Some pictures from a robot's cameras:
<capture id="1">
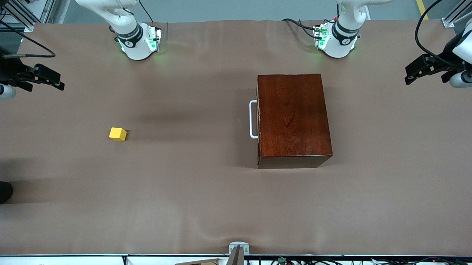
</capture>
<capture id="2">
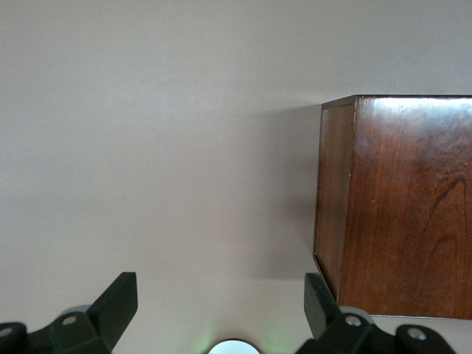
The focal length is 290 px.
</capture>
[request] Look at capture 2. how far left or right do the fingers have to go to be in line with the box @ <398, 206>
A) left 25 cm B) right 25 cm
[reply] B) right 25 cm
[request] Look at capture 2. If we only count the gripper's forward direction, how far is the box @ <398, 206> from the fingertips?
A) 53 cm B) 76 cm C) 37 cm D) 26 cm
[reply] D) 26 cm
